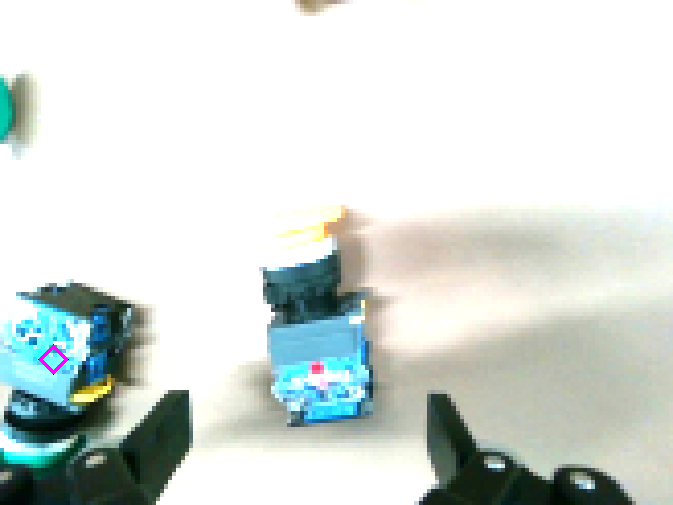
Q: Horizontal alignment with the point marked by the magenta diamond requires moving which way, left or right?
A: Left, as far as I can tell.
